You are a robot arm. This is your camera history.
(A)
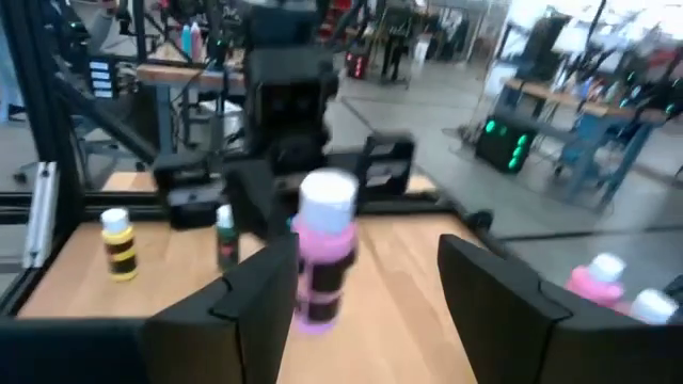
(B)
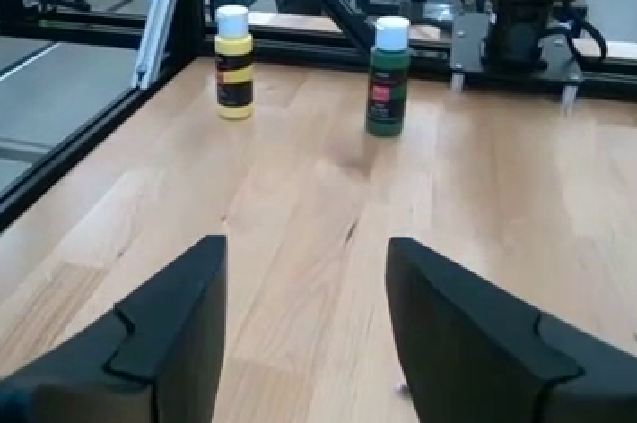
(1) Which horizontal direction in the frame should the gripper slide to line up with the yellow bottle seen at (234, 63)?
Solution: left
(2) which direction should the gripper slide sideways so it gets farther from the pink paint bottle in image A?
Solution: right
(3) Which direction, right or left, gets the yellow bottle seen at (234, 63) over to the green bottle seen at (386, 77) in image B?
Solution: right
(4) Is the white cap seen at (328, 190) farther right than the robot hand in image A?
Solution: no
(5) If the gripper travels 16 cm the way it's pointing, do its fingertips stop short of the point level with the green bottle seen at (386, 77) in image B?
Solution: yes
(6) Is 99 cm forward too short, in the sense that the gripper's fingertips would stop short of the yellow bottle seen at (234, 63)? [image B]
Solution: no
